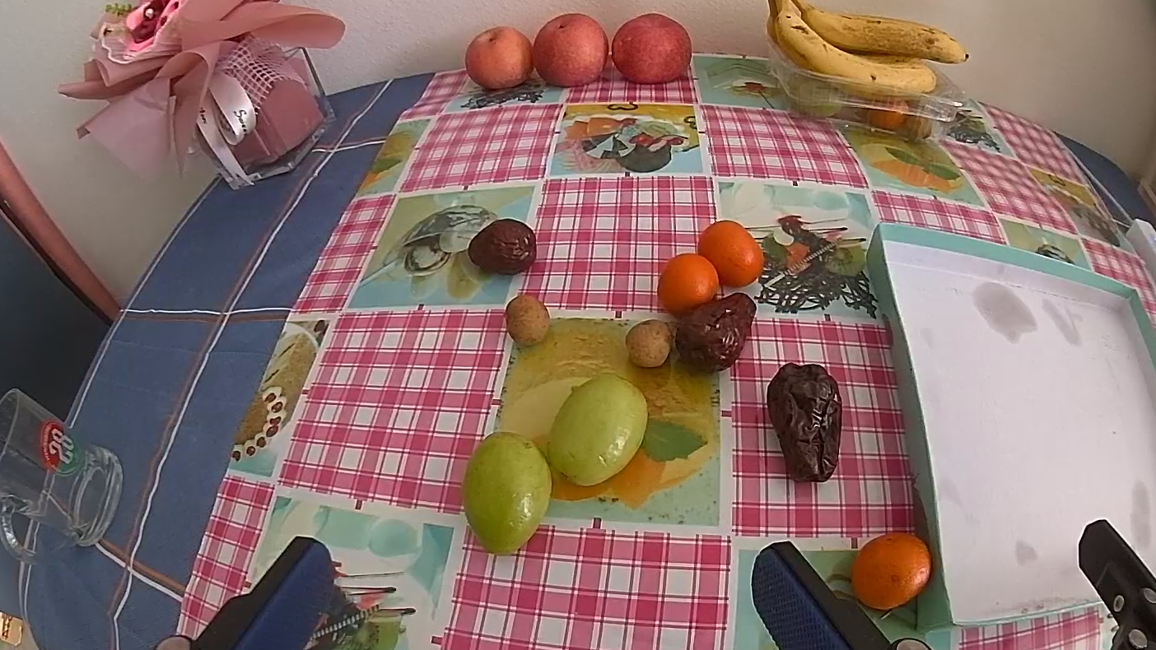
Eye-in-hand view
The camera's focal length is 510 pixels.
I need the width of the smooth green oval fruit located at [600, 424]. Somewhere near 3.7 cm.
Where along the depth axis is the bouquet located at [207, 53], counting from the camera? Its depth is about 25.6 cm.
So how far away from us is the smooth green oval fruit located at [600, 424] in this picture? Its depth is about 21.4 cm.
